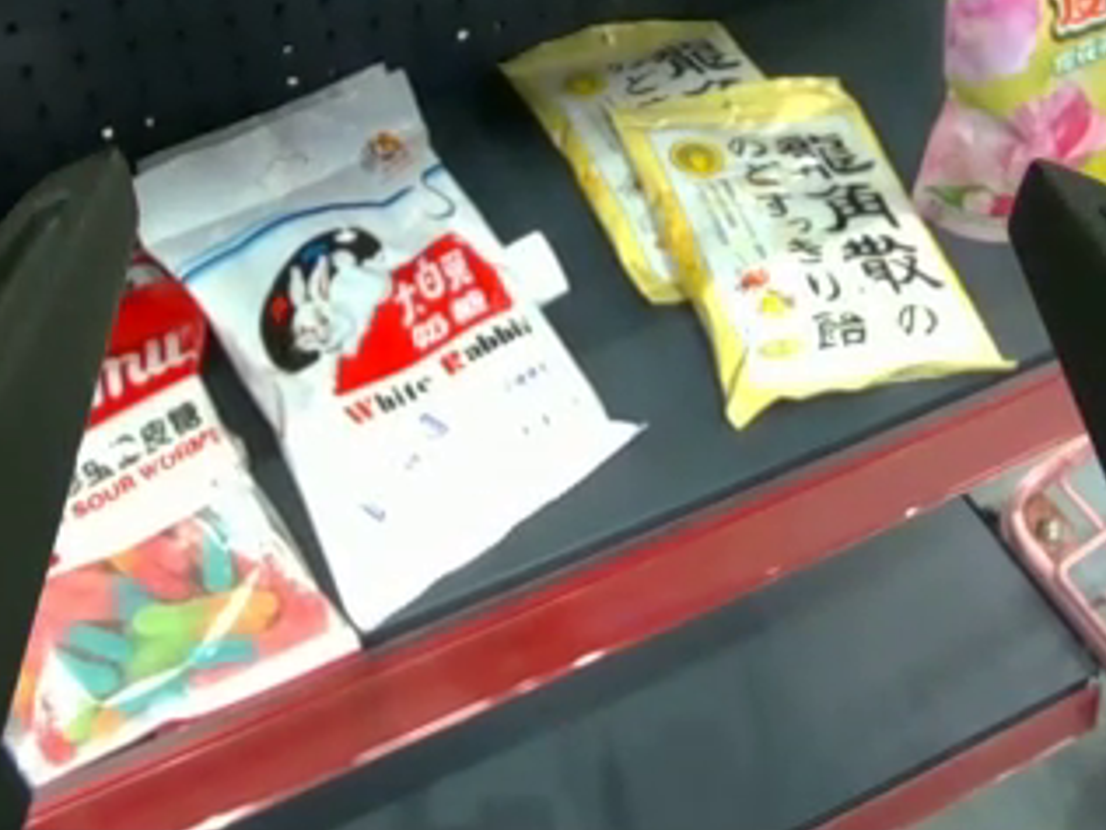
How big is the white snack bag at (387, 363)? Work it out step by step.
Actual size: about 21.7 cm
Opposite edges: (234, 127), (499, 535)
Apparent size = sqrt((499 - 234)^2 + (535 - 127)^2) = 487 px
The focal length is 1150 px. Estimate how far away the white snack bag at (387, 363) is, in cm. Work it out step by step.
Distance = focal length * actual size / apparent size = 1150 * 21.7 / 487 = 51.2 cm
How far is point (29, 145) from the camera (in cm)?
56.3
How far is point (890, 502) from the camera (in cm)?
51.4
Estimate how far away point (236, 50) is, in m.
0.578
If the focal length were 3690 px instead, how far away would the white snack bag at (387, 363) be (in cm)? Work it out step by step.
Distance = focal length * actual size / apparent size = 3690 * 21.7 / 487 = 164.4 cm
